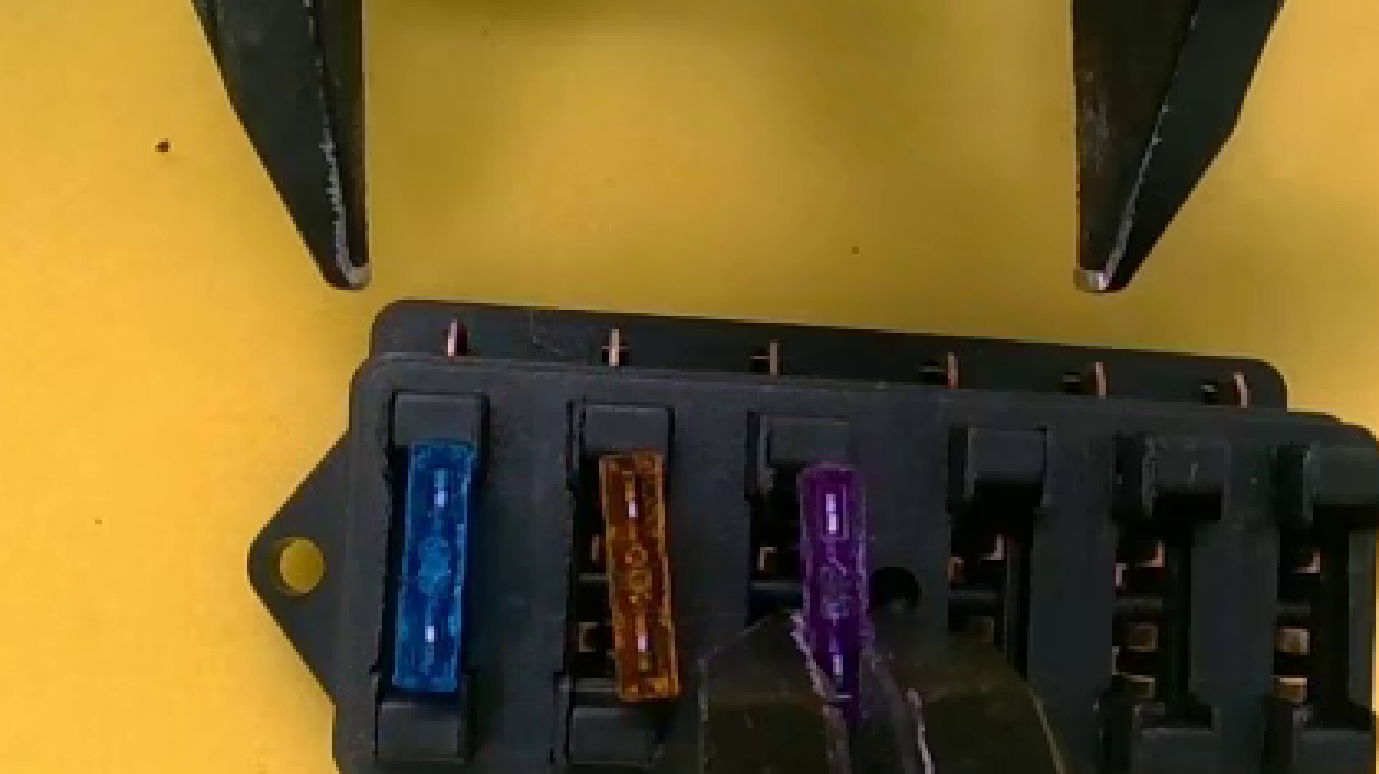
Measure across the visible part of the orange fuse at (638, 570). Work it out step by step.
Real size ≈ 2.0 cm
Edges: (629, 453), (648, 699)
Size in the image = √((648 − 629)² + (699 − 453)²) = 247 px
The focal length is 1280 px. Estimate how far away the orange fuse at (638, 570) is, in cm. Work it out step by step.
Distance = focal length × real size ÷ size in the image = 1280 × 2.0 ÷ 247 = 10.4 cm
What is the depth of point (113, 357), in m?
0.126
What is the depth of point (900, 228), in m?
0.143
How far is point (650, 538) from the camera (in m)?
0.103
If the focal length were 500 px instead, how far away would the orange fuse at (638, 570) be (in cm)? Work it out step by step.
Distance = focal length × real size ÷ size in the image = 500 × 2.0 ÷ 247 = 4.0 cm
